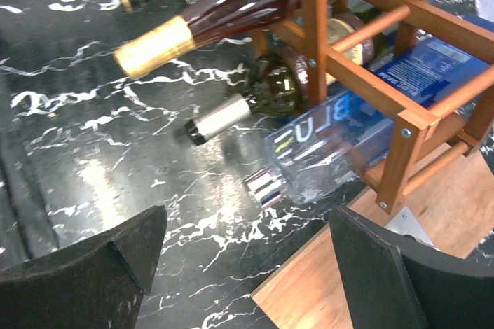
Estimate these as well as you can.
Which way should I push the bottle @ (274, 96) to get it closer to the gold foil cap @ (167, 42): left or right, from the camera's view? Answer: left
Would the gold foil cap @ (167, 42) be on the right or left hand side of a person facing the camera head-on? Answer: right
